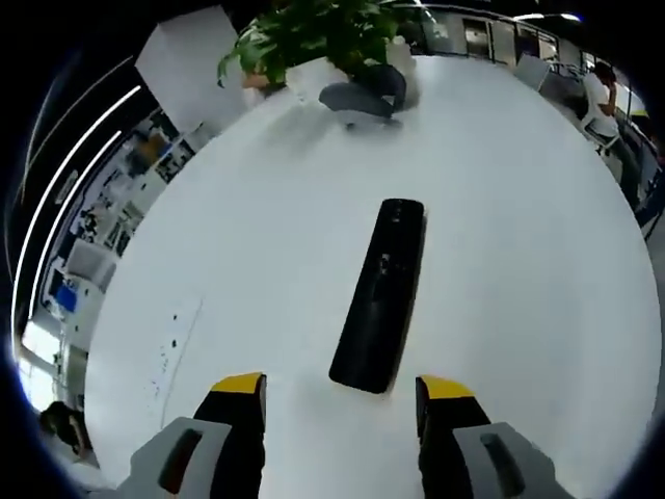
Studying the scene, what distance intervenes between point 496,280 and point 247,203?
292 mm

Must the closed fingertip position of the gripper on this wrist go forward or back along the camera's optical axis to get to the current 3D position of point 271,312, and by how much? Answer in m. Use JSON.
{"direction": "forward", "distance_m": 0.049}

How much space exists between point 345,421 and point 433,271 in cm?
12.1

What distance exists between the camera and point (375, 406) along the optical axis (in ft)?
0.39

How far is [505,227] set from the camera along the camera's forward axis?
0.492 ft

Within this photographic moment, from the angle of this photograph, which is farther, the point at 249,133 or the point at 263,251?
the point at 249,133

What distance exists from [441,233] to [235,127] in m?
0.77

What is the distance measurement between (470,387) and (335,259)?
0.461 feet

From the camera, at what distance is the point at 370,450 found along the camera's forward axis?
103 millimetres

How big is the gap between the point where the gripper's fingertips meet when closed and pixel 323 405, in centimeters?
4.3

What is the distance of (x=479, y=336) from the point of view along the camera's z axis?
120mm

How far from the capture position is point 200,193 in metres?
0.35

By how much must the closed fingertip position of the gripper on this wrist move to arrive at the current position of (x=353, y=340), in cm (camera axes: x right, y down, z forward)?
(0.9, -0.5, 0.9)

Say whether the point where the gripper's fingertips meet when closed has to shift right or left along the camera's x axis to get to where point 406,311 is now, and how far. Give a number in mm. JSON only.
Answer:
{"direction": "right", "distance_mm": 44}

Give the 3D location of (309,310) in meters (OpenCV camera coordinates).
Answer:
(-0.027, 0.033, 0.165)

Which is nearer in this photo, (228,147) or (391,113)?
(391,113)

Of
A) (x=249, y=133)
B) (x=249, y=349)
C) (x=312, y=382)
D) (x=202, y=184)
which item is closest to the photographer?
(x=312, y=382)

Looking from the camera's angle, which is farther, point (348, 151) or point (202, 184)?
point (202, 184)

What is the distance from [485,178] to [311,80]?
0.39 m

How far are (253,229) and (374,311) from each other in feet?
0.57

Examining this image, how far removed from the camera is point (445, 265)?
5.97 inches

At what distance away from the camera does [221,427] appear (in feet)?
0.18

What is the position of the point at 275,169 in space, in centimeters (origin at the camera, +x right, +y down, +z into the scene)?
(-10.1, -14.4, 29.1)

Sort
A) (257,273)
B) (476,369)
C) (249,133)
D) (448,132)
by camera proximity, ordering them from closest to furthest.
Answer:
(476,369) → (257,273) → (448,132) → (249,133)

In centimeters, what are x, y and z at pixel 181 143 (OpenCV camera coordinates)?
(-222.1, -168.7, 201.0)

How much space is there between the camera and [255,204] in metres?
0.26

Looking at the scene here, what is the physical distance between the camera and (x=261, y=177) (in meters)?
0.29
